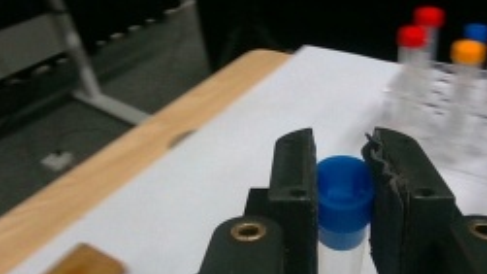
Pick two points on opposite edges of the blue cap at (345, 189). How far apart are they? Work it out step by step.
Real size ~ 2.2 cm
Opposite edges: (344, 155), (348, 249)
Apparent size = sqrt((348 - 344)**2 + (249 - 155)**2) = 94 px
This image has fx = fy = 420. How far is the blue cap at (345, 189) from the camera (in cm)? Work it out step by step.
Distance from the camera = focal length * real size / apparent size = 420 * 2.2 / 94 = 9.8 cm
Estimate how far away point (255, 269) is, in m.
0.061
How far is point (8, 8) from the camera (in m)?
1.652
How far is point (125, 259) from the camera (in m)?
0.338
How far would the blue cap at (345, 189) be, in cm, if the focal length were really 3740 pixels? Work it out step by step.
Distance from the camera = focal length * real size / apparent size = 3740 * 2.2 / 94 = 87.5 cm
